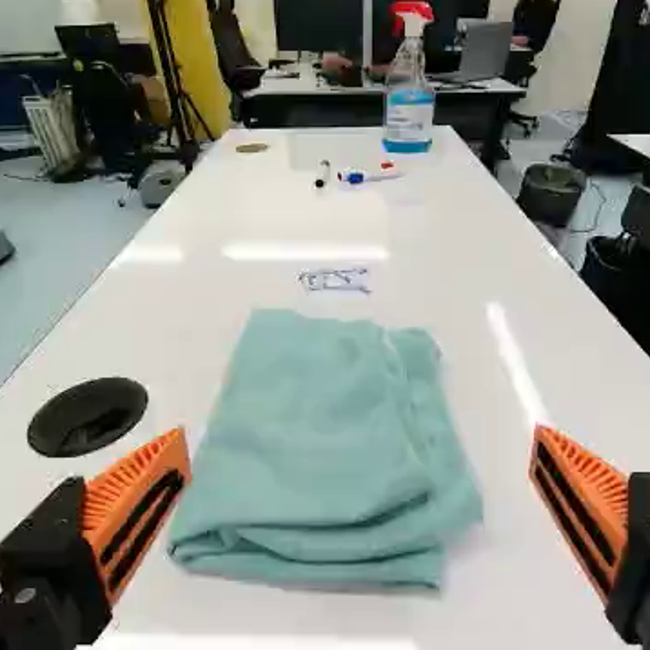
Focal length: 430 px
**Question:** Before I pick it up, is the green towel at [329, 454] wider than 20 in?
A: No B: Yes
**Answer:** A

